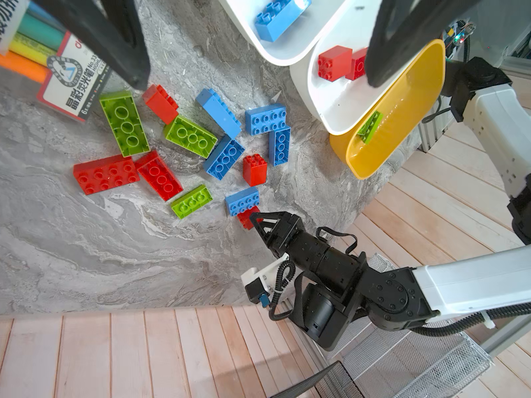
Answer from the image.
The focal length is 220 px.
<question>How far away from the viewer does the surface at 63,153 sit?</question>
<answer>It's roughly 25.5 cm from the lens.</answer>
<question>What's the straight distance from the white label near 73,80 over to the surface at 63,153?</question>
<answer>About 8.6 cm, straight-line.</answer>
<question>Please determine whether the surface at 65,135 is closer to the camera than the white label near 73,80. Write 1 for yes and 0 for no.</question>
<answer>0</answer>
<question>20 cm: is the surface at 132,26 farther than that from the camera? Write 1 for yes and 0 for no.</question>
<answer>0</answer>
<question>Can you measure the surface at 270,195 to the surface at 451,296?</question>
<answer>roughly 32.1 cm</answer>
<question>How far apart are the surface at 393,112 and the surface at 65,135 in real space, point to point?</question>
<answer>My estimate is 61.1 cm.</answer>
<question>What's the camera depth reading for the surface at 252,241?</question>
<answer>I'd estimate 54.2 cm.</answer>
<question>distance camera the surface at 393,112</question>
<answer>I'd estimate 53.5 cm.</answer>
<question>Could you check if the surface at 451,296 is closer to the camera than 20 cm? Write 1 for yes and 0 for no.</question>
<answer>0</answer>
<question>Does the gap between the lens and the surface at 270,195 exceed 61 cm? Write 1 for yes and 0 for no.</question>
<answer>0</answer>
